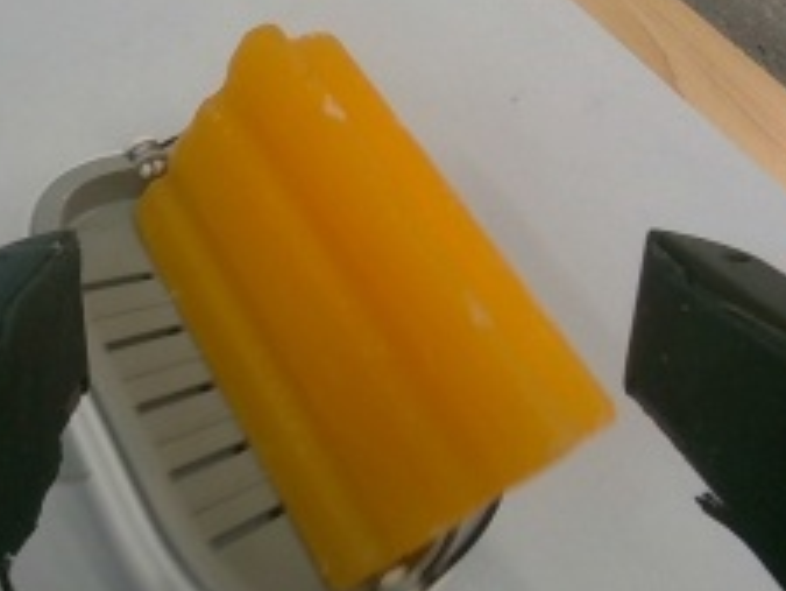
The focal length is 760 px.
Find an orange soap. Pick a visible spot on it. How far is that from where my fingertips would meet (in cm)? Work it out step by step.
Where the fingertips would meet: pixel (352, 278), depth ~ 11.2 cm
Orange soap: pixel (410, 386), depth ~ 14.7 cm
Ahead = object depth - fingertip depth = 14.7 - 11.2 = 3.5 cm
Right of the fingertips ~ 1.4 cm
Down from the fingertips ~ 2.3 cm
Distance = sqrt(ahead**2 + right**2 + down**2) = sqrt(3.5**2 + 1.4**2 + 2.3**2) = 4.4 cm
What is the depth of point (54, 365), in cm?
8.4
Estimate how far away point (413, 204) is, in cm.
15.1
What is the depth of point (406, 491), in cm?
14.7
